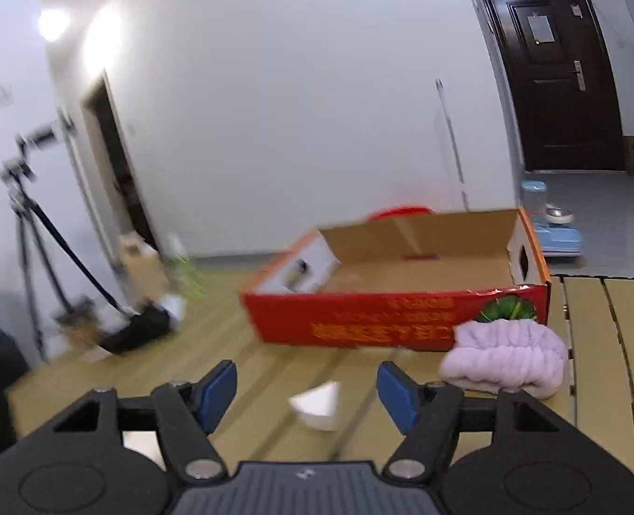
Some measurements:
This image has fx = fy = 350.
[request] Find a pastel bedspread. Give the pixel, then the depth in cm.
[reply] Not in view.
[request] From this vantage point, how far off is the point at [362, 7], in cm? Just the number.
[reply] 124.2
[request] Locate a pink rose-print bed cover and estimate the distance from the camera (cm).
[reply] Not in view.
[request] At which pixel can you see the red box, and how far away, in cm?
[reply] [399, 318], 29.6 cm
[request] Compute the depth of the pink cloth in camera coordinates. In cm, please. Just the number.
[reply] 20.5
